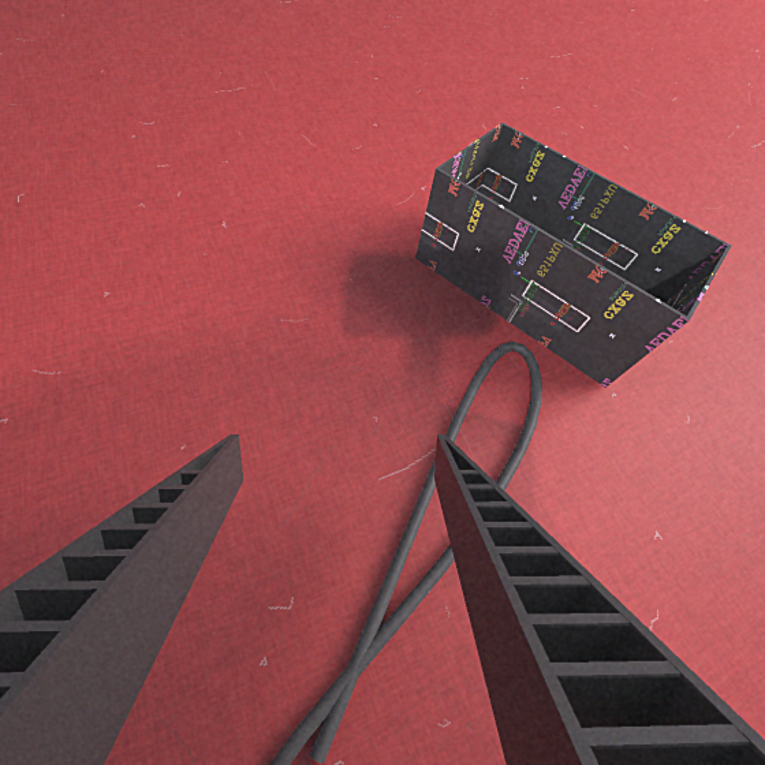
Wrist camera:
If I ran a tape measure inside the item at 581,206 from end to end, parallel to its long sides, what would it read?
approximately 12 centimeters
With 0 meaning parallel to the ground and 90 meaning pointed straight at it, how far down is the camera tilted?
approximately 61 deg
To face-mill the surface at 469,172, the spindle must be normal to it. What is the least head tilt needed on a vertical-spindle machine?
approximately 90 deg
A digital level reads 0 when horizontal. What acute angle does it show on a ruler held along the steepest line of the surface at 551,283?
approximately 90 deg
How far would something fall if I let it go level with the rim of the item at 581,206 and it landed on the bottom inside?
approximately 5 centimeters
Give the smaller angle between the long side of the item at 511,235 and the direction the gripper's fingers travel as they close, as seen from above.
approximately 41 deg
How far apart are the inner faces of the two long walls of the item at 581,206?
approximately 6 centimeters
